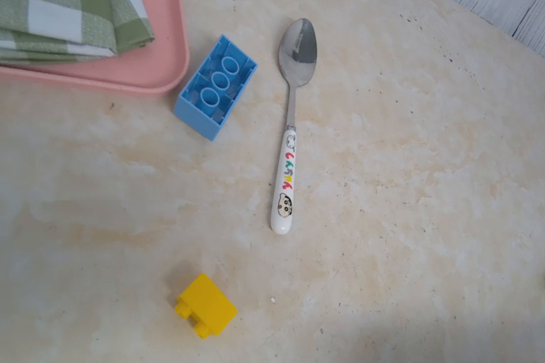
Does a 9.5mm opening suffice to grasp the yellow brick seen at (206, 305) across its width? No.
Who's closer to the camera, the upturned blue brick seen at (216, 87) or the spoon? The upturned blue brick.
What is the longest measurement of the yellow brick seen at (206, 305), in millimeters? 31mm.
Along the viewing direction, how far away is the pink tray, in millimeters? 207mm.
